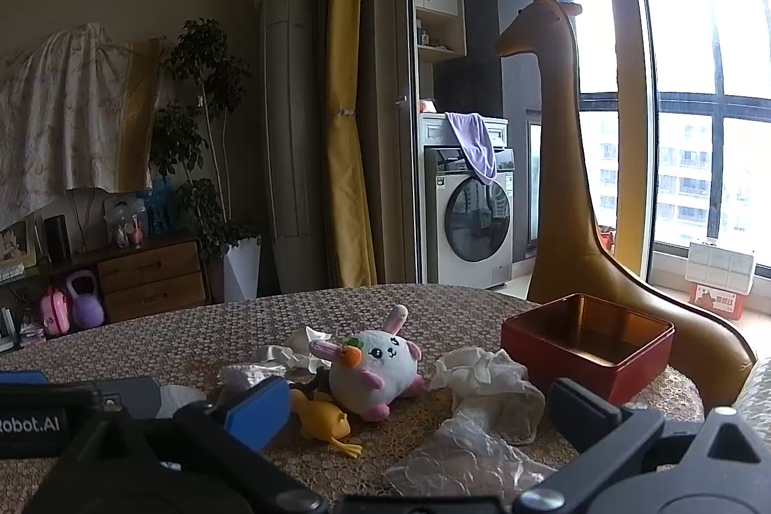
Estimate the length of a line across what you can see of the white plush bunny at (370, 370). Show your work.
Real size: about 10.8 cm
Endpoints: (331, 387), (420, 349)
Size in pixels = sqrt((420 - 331)^2 + (387 - 349)^2) = 97 px
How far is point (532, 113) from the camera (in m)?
2.395
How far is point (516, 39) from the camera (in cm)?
91.4
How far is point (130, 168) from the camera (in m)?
1.536
